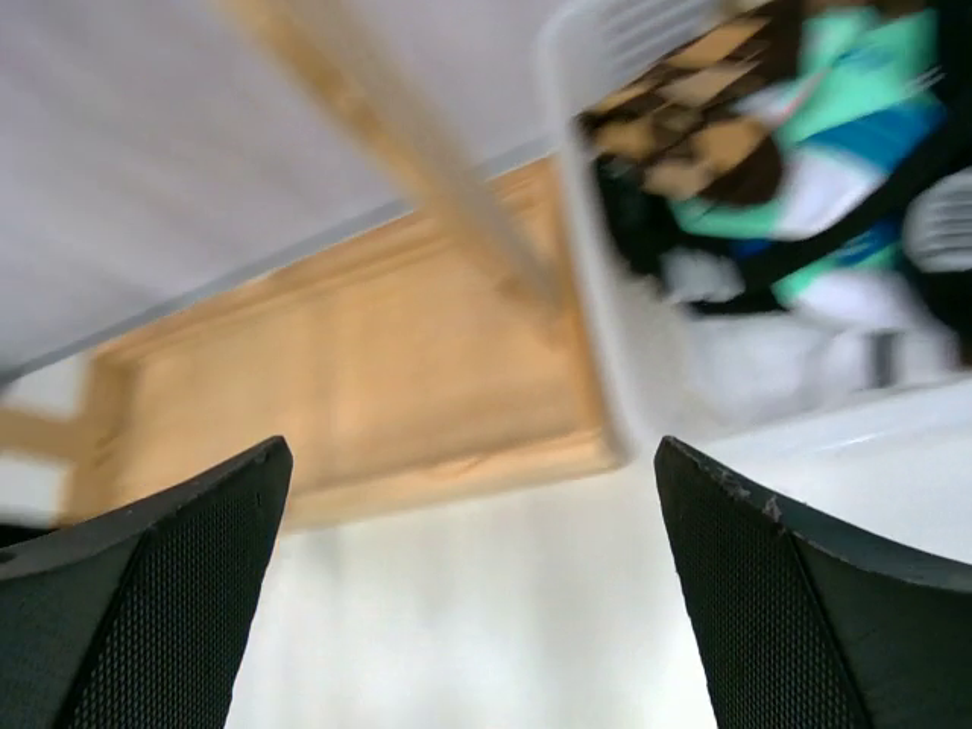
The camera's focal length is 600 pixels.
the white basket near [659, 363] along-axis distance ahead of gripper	152 mm
